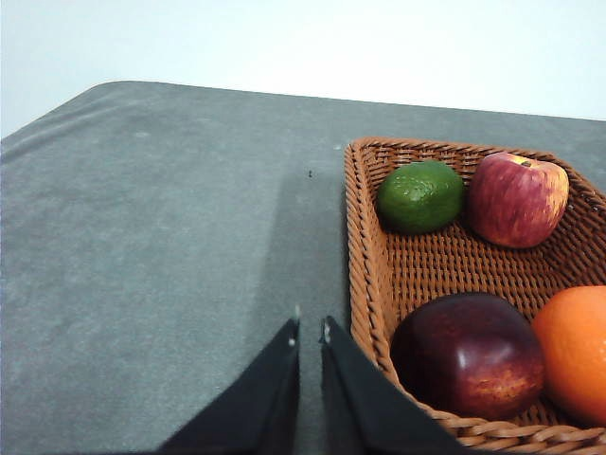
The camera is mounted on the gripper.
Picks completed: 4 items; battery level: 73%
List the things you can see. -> A woven basket, a green rounded item, a red and yellow fruit, a dark red fruit, an orange fruit, a grey surface and dark gripper fingers.
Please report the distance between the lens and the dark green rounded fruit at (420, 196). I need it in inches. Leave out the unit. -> 13.0
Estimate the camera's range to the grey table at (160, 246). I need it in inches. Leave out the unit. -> 13.6
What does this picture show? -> It shows a brown woven basket holding several fruits on a grey surface, with dark gripper fingers at the bottom edge.
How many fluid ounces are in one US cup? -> 8 fluid ounces
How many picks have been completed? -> 4 items
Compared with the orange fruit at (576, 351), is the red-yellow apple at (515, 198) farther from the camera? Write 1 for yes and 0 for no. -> 1
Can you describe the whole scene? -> A brown woven basket sits on the right side of a plain grey surface, with a green item, a red and yellow fruit, a dark red glossy fruit and an orange one inside. The left side of the surface is empty, and the background behind it is pale. Two dark, blurry gripper fingers reach in from the bottom.
